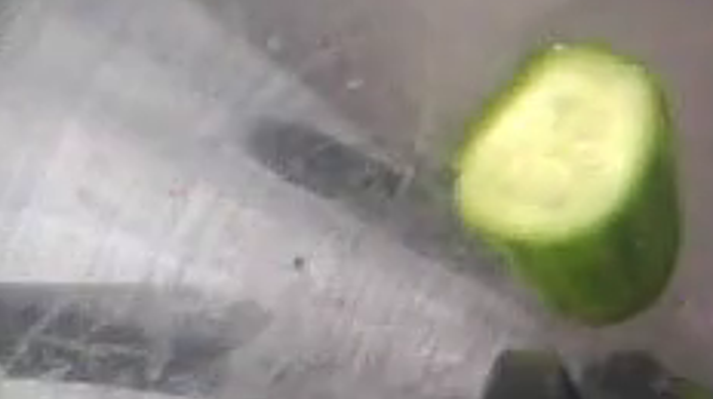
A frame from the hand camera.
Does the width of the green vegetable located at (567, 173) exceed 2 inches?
no
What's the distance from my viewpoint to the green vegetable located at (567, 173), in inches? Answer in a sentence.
In this image, the depth of the green vegetable located at (567, 173) is roughly 6.2 inches.
